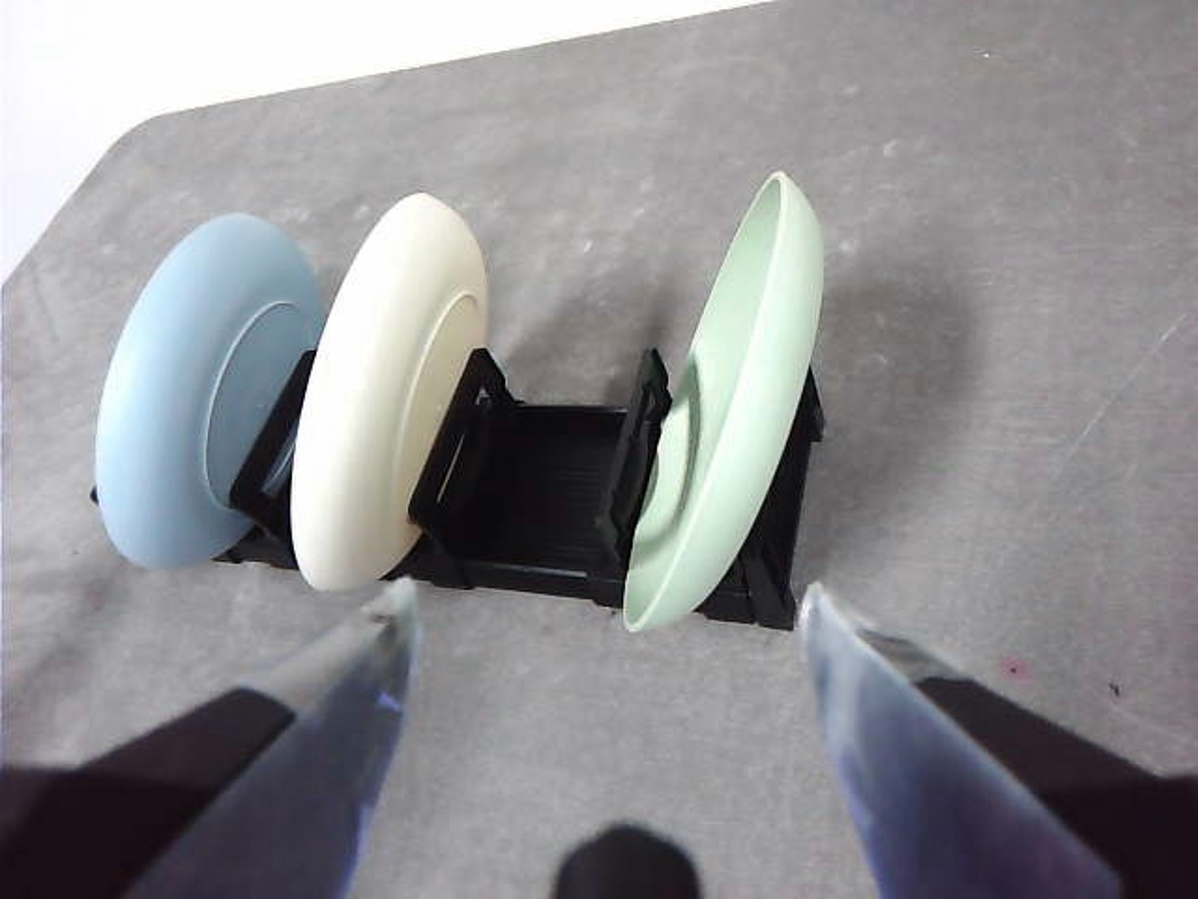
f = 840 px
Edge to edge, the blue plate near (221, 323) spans 3.4 in.
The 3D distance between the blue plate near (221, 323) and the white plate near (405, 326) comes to 5.4 in.
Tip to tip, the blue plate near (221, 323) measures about 7.5 in.
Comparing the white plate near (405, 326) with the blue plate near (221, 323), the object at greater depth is the blue plate.
